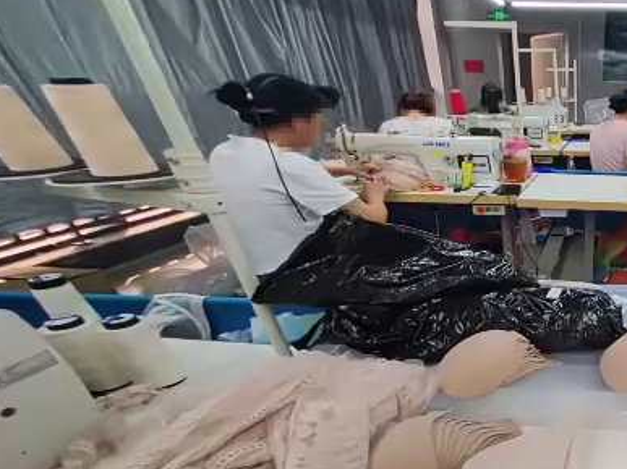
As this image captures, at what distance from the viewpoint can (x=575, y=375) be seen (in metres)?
0.50

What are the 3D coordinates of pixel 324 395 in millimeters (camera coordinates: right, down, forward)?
(1, 193, 497)

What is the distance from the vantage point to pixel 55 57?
3141mm

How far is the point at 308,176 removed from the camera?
1496 mm

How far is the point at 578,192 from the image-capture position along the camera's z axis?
1542 millimetres

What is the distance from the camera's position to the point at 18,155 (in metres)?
0.75

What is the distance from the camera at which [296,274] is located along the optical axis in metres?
0.61

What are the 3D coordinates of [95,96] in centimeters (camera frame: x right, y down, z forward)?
(-16.5, -15.4, 63.5)

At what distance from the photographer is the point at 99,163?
0.66 meters

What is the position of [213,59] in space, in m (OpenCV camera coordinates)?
(-0.457, -1.296, 3.819)

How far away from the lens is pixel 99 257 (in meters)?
3.49

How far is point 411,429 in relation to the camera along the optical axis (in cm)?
43.4
